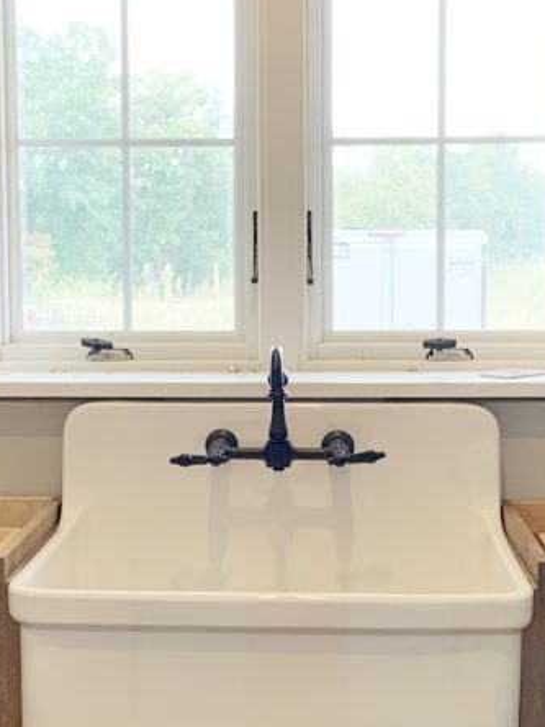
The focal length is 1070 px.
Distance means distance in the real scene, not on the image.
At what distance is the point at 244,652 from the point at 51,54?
3.93 feet

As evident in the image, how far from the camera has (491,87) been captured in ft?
6.66

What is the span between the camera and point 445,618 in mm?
1465

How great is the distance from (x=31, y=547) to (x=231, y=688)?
0.43 meters

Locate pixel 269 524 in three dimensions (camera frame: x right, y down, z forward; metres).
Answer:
(-0.01, 0.28, 1.91)

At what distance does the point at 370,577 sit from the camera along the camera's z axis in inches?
75.4

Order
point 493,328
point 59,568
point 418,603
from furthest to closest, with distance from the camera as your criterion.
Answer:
1. point 493,328
2. point 59,568
3. point 418,603

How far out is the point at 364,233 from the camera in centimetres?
206

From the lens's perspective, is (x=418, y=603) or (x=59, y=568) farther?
(x=59, y=568)

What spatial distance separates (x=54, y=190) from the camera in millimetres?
2078

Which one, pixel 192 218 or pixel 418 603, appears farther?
pixel 192 218

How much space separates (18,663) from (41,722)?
10cm

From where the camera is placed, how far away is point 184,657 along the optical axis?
150 cm

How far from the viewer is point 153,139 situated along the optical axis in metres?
2.05

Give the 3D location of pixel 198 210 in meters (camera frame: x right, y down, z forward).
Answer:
(-0.14, -0.30, 2.07)

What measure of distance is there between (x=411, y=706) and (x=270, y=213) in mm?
909

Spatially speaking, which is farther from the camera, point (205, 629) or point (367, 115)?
point (367, 115)

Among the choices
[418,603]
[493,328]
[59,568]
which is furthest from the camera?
[493,328]

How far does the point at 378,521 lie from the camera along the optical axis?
1.91 metres

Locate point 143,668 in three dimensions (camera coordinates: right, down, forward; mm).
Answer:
(-179, 422, 1506)

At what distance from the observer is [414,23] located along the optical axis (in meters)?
2.02

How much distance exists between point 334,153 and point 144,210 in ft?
1.26

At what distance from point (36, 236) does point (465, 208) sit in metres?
0.84
